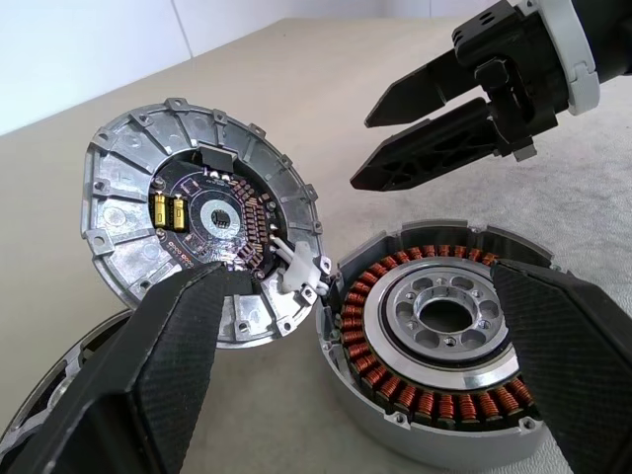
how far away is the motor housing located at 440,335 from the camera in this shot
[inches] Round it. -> It's 5 in away.
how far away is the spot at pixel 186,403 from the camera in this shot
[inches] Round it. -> It's 3 in away.
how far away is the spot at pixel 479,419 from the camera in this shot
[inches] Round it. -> It's 4 in away.
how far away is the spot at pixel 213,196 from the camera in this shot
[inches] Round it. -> It's 5 in away.
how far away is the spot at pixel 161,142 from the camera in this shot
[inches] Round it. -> It's 5 in away.
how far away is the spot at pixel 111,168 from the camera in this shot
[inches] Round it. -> It's 4 in away.
